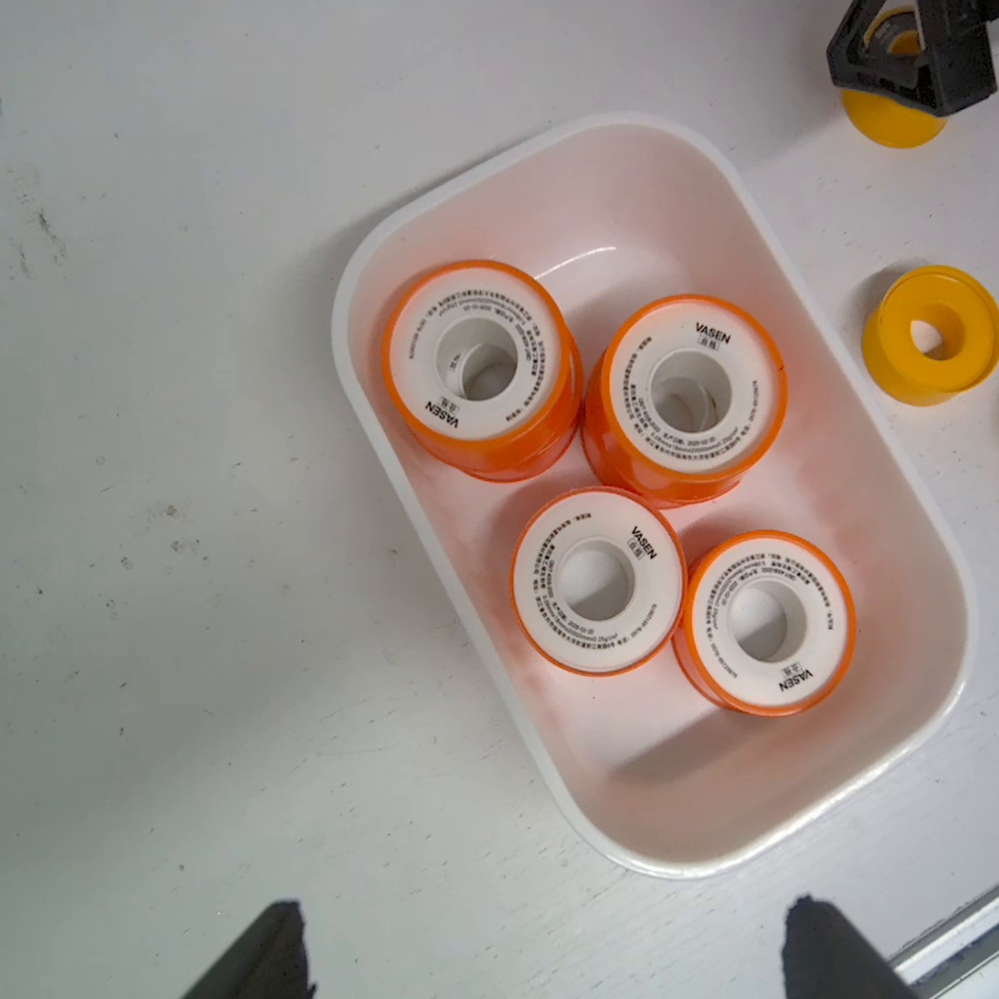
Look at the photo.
Q1. How far left/right must the TCP travel to sit in line with the orange sealing tape spool located at (477, 340) in mm?
A1. 36 millimeters left

Q2. How far do you have to raise or lower the gripper, in its own frame, to point straight at the orange sealing tape spool located at (477, 340) in mm?
A2. 43 millimeters up

Q3. Compute the distance along the gripper's forward axis from the finger tips to the orange sealing tape spool located at (477, 340). (Unit: mm)
A3. 205 millimeters

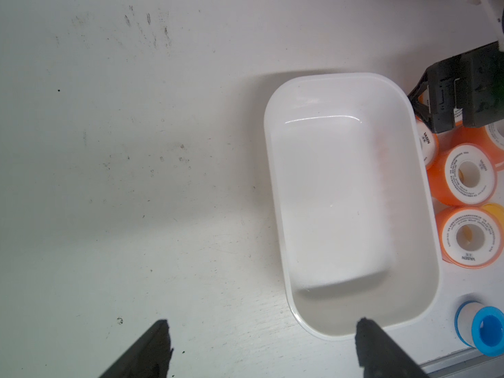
Q4. How far left/right must the TCP travel to sit in line with the orange sealing tape spool located at (462, 176) in mm?
A4. 244 millimeters right

Q5. Compute the distance along the gripper's forward axis from the finger tips to the orange sealing tape spool located at (462, 176). (Unit: mm)
A5. 212 millimeters

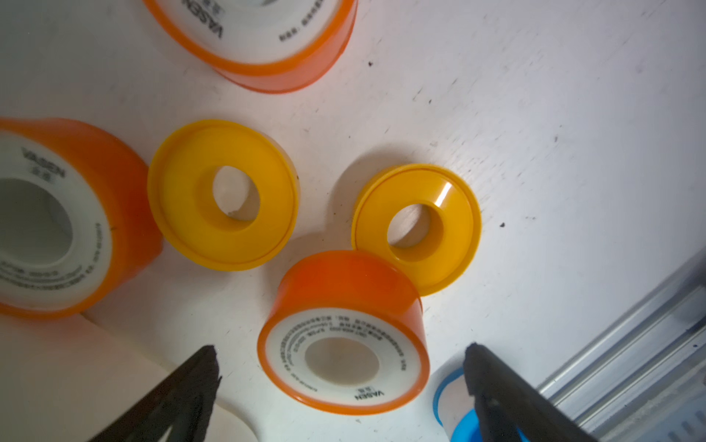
Q6. How far left/right must the TCP travel to sit in line with the orange sealing tape spool located at (79, 232) in mm?
A6. 101 millimeters left

Q7. Compute the distance along the gripper's forward axis from the finger tips to the orange sealing tape spool located at (79, 232). (Unit: mm)
A7. 18 millimeters

